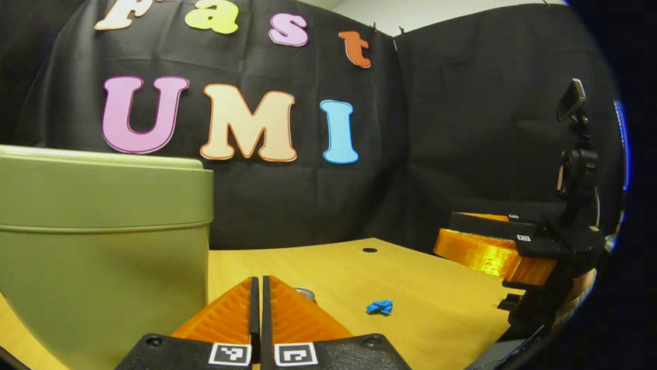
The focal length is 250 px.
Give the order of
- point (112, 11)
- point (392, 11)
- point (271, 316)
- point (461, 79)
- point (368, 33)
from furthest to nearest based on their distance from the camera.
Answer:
point (392, 11) > point (368, 33) > point (461, 79) > point (112, 11) > point (271, 316)

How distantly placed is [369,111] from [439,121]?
314 mm

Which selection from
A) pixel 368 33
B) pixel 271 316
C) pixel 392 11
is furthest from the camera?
pixel 392 11

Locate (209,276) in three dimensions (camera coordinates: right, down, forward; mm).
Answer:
(-254, 244, 464)

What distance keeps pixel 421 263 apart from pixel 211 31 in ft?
3.73

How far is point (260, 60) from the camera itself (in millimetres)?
761

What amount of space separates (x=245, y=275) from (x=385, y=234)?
72.6cm

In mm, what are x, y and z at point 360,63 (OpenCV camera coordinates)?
(183, -621, 989)

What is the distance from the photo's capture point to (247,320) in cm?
8.9

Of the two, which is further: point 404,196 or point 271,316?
point 404,196

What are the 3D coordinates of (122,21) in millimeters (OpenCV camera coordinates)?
(-675, -668, 425)

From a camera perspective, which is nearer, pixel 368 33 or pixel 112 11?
pixel 112 11

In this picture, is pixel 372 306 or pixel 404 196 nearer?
pixel 372 306

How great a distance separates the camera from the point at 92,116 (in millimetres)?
429

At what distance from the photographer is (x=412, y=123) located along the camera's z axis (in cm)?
101.7

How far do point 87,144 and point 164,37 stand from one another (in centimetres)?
49.3

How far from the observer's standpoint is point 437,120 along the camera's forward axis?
0.94 metres

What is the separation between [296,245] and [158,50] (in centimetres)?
92.1

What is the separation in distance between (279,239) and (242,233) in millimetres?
135

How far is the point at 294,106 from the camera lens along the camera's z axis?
2.731 feet

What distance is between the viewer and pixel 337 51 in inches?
37.18

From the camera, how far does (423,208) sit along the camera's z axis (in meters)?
1.01

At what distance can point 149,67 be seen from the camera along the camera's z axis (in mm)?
520
